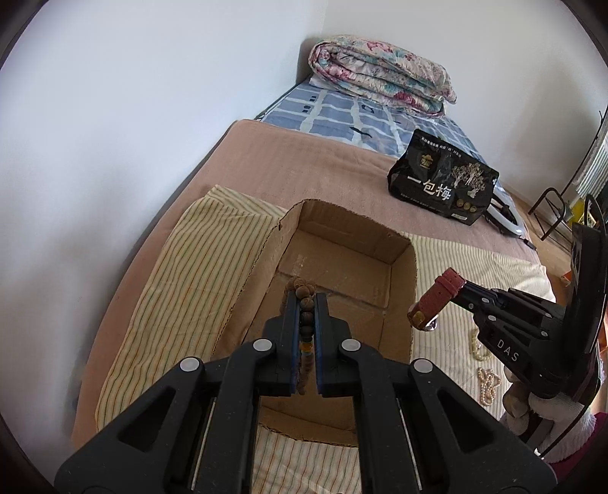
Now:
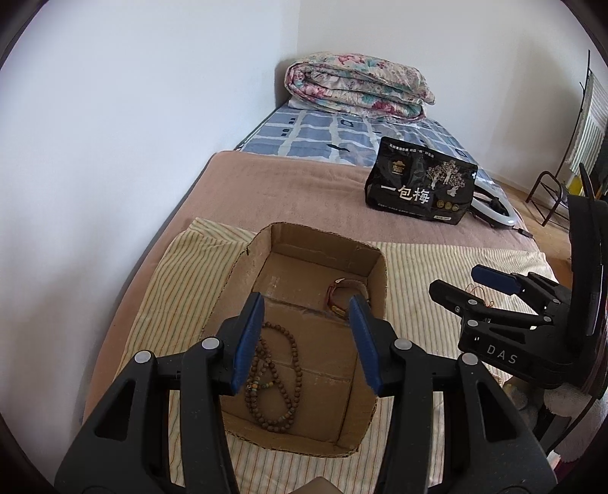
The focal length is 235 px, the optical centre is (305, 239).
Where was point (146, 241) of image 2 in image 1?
[158, 205]
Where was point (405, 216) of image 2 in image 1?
[425, 209]
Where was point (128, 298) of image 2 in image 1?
[135, 266]
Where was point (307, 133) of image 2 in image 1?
[329, 112]
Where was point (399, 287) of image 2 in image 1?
[419, 278]
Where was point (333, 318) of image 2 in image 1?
[359, 303]
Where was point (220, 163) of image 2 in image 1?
[241, 131]
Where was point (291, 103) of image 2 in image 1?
[312, 80]
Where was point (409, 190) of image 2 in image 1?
[433, 185]
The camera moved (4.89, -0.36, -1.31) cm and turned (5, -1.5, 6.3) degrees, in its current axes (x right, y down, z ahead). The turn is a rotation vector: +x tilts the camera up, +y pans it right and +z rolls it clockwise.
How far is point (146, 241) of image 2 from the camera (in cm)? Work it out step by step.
Match in image 1: (158, 205)
Lens distortion: too large to triangulate
Depth by eye ≈ 35.4 cm
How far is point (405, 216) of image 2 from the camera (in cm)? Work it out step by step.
Match in image 1: (425, 209)
Lens distortion: too large to triangulate
Depth by eye ≈ 46.7 cm
